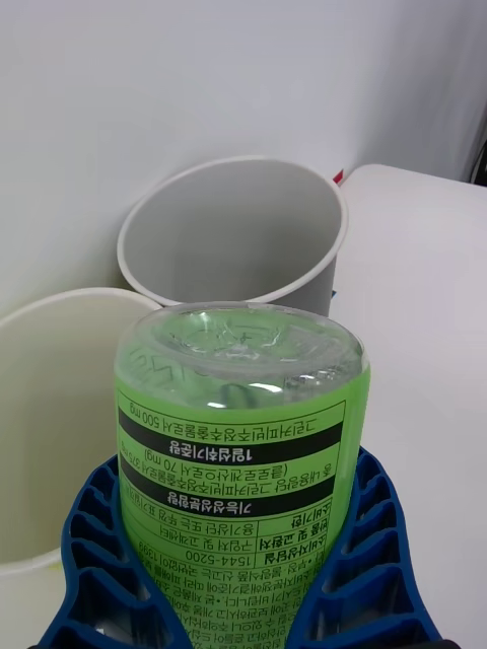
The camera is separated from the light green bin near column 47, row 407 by thirty-nine centimetres.
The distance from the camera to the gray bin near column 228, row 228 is forty-six centimetres.
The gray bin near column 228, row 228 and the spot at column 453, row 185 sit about forty-seven centimetres from each other.
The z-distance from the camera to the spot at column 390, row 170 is seventy-five centimetres.
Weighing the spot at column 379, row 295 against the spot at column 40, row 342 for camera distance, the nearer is the spot at column 40, row 342.
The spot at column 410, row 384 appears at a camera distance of forty-eight centimetres.
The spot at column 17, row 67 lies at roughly twenty-eight centimetres from the camera.
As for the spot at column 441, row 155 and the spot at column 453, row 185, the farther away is the spot at column 441, row 155.
